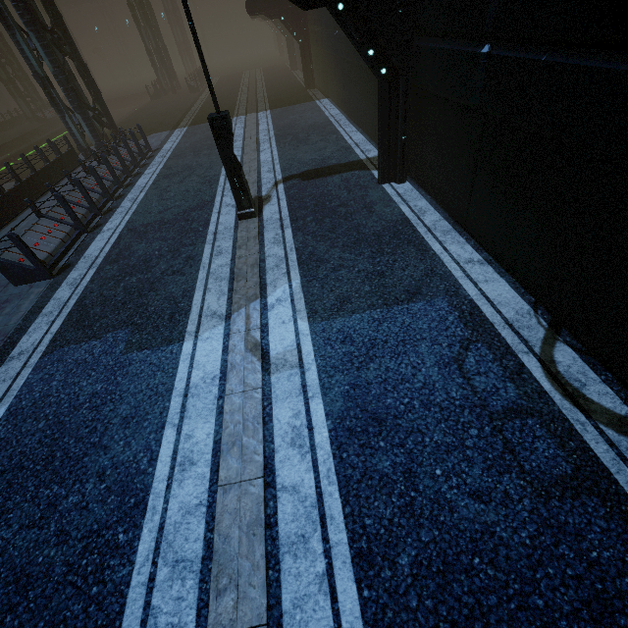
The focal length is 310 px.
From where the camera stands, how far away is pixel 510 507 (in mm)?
3160

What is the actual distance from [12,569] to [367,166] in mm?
11384

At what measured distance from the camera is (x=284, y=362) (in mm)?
4918

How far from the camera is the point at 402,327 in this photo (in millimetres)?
5078

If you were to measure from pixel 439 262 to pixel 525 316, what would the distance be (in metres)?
1.84

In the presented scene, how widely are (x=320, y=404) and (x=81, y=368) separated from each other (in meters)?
4.31

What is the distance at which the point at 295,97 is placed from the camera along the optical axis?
20.6m

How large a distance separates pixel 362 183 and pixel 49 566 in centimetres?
983

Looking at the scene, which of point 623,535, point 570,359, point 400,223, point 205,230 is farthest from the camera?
point 205,230

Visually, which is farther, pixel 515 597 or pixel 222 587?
pixel 222 587

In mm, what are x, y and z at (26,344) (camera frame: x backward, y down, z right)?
(-6180, 608, -5668)

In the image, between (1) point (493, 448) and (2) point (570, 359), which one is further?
(2) point (570, 359)

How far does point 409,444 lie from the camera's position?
3.75 meters

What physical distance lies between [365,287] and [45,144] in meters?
34.5

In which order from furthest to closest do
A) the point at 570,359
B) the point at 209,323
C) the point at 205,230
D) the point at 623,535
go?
the point at 205,230 → the point at 209,323 → the point at 570,359 → the point at 623,535

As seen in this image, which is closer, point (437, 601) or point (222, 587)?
point (437, 601)

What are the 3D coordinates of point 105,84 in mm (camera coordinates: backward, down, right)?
(-55625, -40589, -36938)

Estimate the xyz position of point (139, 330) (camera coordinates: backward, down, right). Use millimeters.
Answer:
(-5992, 309, -3324)

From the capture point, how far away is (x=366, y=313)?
5422mm

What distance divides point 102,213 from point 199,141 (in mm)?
7622

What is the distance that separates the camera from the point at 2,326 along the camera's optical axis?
22.2 ft

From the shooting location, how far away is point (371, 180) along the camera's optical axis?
9.41 metres

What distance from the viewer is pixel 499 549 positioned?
2945 mm
